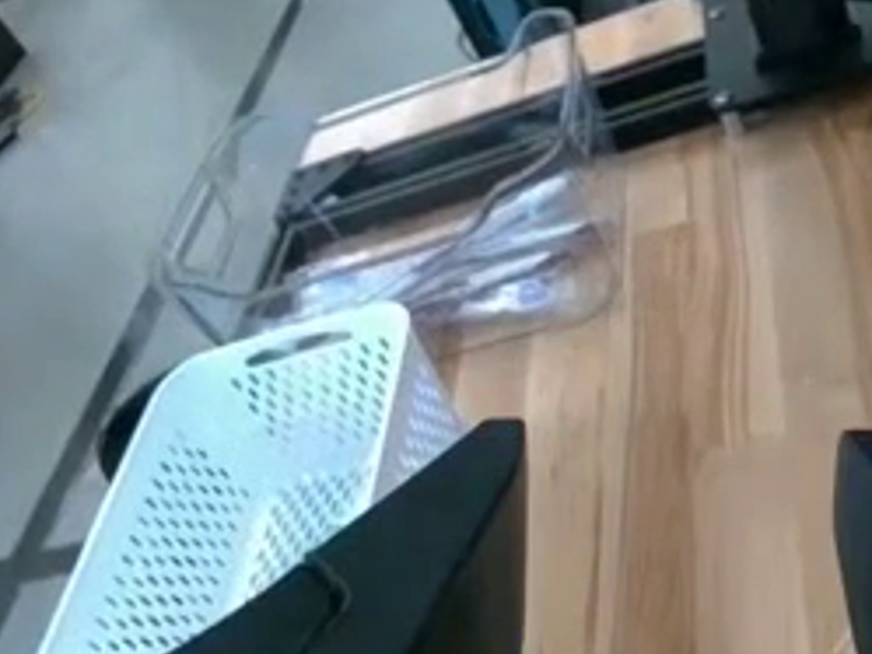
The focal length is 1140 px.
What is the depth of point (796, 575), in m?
0.45
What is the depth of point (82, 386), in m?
2.54
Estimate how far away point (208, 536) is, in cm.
56.9
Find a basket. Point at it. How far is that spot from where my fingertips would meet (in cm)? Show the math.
Where the fingertips would meet: pixel (690, 498), depth ≈ 11.0 cm
Basket: pixel (302, 417), depth ≈ 59.3 cm
Forward = object depth - fingertip depth = 59.3 - 11.0 = 48.3 cm
Right of the fingertips ≈ -15.7 cm
Down from the fingertips ≈ 4.3 cm
Distance = sqrt(forward^2 + right^2 + down^2) = sqrt(48.3^2 + (-15.7)^2 + 4.3^2) = 51.0 cm
